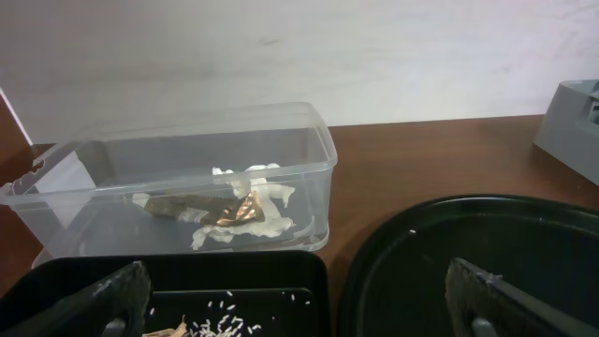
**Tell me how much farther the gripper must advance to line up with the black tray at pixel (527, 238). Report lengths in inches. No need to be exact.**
7 inches

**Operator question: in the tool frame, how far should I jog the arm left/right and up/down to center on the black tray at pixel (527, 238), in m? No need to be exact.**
0.25 meters to the right / 0.14 meters down

